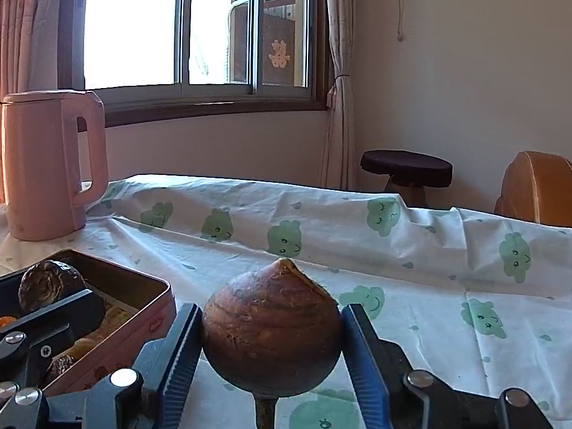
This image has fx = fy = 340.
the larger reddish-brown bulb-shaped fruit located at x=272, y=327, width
4.4 cm
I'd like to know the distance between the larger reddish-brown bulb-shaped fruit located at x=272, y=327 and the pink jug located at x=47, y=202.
45.8 cm
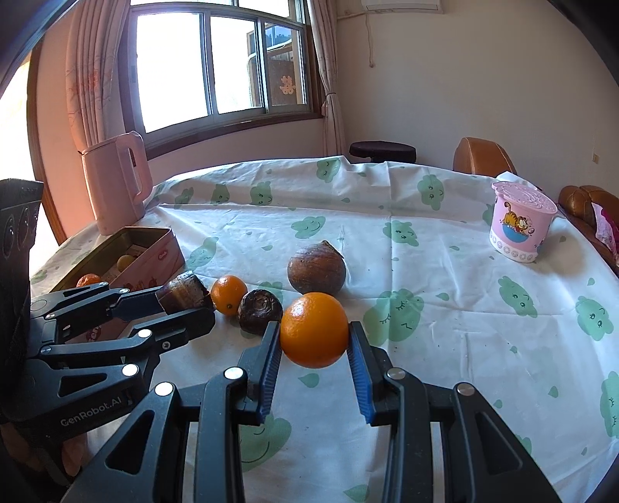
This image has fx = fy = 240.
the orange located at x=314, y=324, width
3.2 cm
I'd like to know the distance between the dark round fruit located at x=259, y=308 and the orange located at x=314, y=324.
8.6 cm
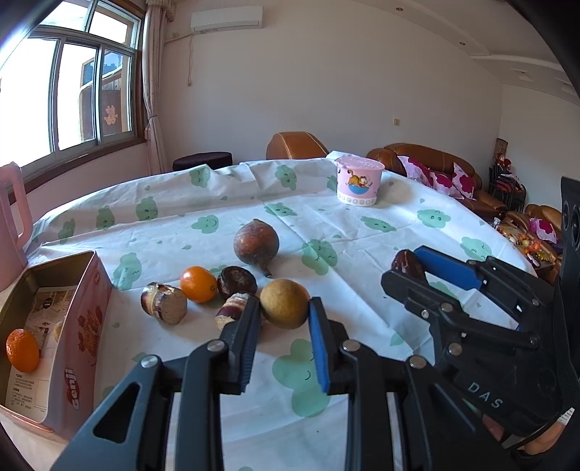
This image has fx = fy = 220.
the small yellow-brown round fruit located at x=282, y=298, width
2.4 cm
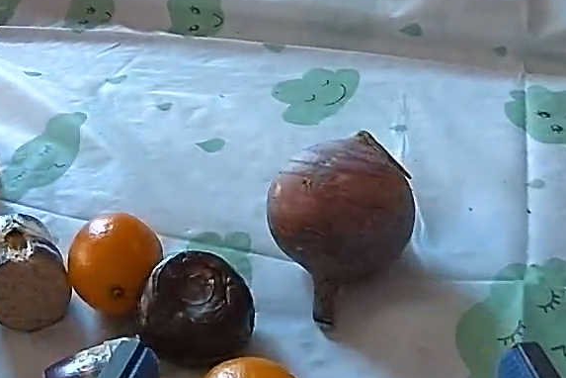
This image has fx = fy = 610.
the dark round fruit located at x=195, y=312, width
3.6 cm
